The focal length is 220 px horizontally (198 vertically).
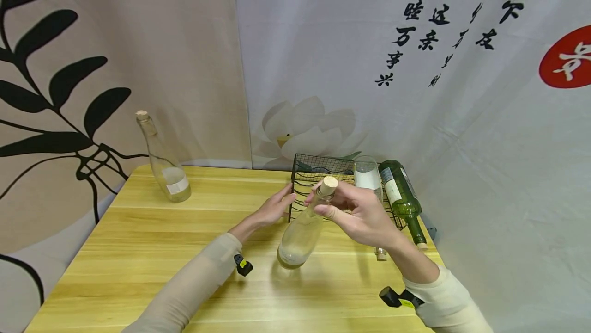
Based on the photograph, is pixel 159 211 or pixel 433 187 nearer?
pixel 159 211

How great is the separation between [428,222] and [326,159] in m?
0.442

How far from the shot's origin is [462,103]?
2.000 ft

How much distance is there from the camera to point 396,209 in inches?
24.85

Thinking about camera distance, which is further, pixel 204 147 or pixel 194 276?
pixel 204 147

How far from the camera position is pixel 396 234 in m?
0.327

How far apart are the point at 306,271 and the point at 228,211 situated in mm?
305

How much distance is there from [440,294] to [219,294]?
457 mm

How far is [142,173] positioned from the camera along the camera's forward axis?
0.733 m

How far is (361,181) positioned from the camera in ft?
2.180

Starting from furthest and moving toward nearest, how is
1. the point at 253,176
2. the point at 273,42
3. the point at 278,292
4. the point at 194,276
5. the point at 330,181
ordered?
the point at 253,176, the point at 278,292, the point at 273,42, the point at 194,276, the point at 330,181

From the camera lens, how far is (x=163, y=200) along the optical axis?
68.3cm

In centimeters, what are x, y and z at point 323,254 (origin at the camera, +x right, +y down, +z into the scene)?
(6.7, 27.8, 63.3)

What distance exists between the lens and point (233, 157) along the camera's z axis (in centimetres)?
77.7

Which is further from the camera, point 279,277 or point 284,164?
point 284,164

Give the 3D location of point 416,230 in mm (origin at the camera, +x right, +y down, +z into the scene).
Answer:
(293, 177, 557)

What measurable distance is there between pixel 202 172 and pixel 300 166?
0.362 meters

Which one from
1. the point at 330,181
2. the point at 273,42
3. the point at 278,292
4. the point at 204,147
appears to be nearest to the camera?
the point at 330,181

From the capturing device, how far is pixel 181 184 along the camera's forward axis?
64.5 cm

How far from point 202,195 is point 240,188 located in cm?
12.1

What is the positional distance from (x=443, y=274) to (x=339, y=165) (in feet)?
1.523

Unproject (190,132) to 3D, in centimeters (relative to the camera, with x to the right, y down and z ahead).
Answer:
(-33.2, -11.6, 67.1)

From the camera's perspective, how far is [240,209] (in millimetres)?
704
